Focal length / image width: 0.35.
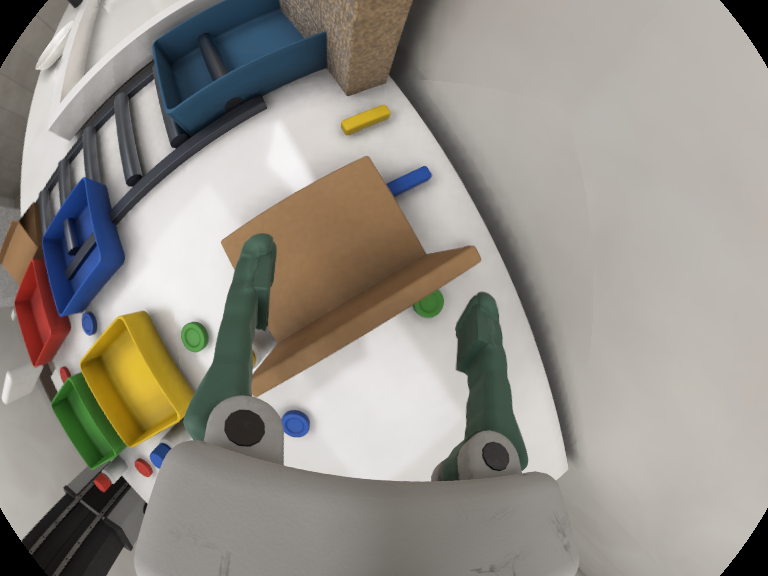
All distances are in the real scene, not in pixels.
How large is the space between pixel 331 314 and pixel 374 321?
6.2 cm

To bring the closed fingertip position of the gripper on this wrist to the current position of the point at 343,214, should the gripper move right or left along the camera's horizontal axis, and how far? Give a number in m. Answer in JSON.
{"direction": "left", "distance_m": 0.026}

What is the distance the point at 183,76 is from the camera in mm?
190

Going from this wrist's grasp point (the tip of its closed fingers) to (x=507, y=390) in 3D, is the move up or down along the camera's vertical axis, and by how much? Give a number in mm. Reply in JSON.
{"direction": "down", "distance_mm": 38}

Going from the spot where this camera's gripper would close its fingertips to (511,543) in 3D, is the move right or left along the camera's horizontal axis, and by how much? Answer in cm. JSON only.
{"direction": "right", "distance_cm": 2.9}

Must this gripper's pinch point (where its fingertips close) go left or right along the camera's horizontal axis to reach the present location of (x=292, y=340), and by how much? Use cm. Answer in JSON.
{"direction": "left", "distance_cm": 5.4}

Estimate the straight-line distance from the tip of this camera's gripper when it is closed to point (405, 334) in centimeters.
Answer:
13.4

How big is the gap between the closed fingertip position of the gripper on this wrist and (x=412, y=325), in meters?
0.133

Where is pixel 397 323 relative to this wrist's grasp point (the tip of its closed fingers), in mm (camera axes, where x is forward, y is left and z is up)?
(121, -18, -35)

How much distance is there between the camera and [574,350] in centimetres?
24.7

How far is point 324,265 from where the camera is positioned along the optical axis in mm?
198

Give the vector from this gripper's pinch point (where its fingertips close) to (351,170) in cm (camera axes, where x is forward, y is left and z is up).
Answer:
(6.1, 2.1, 9.2)

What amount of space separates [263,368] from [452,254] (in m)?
0.118

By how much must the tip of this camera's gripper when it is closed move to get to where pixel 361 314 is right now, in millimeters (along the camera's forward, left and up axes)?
(-10, 5, -13)

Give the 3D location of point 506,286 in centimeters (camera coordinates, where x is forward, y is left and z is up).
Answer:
(27.5, -13.6, 0.2)

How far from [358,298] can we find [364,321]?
2.23 inches

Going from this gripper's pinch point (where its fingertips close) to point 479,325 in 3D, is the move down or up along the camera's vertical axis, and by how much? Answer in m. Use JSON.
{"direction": "down", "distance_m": 0.018}

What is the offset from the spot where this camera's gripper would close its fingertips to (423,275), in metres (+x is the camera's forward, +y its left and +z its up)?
(-0.006, -0.025, 0.005)

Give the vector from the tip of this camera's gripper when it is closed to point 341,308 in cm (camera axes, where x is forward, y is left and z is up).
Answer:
(4.4, 2.4, -1.5)

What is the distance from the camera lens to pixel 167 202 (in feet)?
0.684
